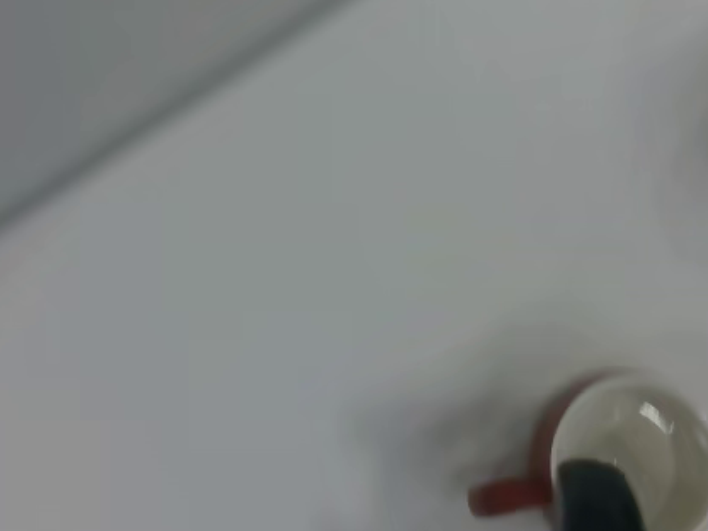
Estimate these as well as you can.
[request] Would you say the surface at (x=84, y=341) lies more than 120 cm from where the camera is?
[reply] No
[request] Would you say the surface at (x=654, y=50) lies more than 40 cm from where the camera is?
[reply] Yes
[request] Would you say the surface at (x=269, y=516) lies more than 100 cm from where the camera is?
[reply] No
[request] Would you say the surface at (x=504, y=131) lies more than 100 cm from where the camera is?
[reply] No
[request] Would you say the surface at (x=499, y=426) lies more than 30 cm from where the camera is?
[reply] Yes
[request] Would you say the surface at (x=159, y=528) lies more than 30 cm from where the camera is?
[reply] Yes
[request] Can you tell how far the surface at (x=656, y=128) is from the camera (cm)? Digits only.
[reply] 58.2
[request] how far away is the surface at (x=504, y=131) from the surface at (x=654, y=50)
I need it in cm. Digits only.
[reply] 9.7
